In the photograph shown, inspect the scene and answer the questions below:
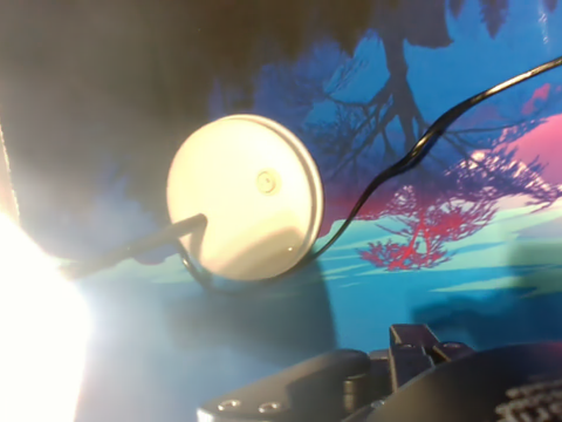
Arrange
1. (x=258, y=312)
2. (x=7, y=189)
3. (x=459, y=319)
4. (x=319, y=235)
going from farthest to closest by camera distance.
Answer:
(x=7, y=189) > (x=258, y=312) > (x=319, y=235) > (x=459, y=319)

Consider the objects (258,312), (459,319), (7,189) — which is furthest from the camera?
(7,189)

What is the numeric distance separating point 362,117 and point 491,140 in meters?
0.10

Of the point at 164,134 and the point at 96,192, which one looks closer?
the point at 164,134

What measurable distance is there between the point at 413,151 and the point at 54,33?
0.37m

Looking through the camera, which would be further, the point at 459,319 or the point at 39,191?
the point at 39,191

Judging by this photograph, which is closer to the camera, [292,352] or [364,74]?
[364,74]

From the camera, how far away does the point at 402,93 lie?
1.314 feet

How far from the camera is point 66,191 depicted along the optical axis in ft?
1.84

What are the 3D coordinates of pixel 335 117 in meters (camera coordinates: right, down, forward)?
(0.044, -0.075, 0.426)

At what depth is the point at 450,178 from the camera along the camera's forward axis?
1.297ft

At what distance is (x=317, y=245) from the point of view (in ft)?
1.48

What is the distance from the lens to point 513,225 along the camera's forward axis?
1.252ft

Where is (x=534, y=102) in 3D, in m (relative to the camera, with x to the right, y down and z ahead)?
(0.178, -0.076, 0.362)

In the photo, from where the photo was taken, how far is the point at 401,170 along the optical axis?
410 millimetres

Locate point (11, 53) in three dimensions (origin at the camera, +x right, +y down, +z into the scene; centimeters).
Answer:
(-27.3, -16.0, 56.2)

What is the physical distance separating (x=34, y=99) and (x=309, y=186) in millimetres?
316

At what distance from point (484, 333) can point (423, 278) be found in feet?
0.20

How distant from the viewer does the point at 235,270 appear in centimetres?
45.9

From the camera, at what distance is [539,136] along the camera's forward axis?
0.36m

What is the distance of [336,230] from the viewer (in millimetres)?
441

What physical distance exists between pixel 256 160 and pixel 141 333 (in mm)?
235
